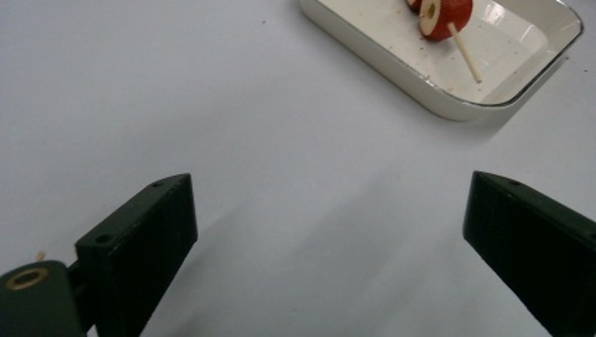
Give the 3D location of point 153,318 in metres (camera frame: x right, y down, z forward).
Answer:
(-0.046, 0.048, 0.097)

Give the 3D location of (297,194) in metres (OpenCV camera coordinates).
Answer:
(0.000, 0.011, 0.126)

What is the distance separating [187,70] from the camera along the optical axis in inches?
6.11

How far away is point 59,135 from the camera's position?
12.7 centimetres

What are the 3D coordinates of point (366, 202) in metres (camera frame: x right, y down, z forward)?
(0.029, 0.014, 0.129)

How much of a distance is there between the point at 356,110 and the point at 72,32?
0.155 m

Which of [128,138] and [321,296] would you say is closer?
[321,296]

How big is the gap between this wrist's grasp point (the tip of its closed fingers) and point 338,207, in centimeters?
1.6

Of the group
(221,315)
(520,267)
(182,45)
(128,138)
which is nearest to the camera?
(520,267)

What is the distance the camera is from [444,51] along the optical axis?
0.186m

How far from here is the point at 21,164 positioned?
0.118 metres

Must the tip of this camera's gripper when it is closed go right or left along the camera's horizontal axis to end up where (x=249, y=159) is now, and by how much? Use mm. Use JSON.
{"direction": "left", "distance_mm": 31}

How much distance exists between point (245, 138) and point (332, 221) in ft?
0.176

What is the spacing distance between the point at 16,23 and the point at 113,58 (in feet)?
0.185

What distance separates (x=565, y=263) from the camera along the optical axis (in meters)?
0.061

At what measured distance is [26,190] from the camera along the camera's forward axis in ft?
0.372

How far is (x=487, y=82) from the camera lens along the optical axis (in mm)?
176

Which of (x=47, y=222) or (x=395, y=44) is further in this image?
(x=395, y=44)

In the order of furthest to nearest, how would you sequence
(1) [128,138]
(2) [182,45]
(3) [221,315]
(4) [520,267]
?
(2) [182,45], (1) [128,138], (3) [221,315], (4) [520,267]

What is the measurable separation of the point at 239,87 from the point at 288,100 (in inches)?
1.01

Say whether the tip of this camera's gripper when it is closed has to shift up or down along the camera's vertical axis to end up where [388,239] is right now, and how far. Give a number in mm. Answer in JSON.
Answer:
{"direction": "down", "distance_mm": 21}

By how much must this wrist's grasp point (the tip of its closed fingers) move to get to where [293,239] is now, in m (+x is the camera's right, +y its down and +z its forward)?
(-0.012, 0.019, 0.003)

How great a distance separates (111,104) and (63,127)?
0.069 feet

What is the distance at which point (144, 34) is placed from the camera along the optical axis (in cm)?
16.5

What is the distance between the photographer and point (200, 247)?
0.362ft

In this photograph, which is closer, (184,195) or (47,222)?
(184,195)

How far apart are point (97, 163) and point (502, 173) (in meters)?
0.181
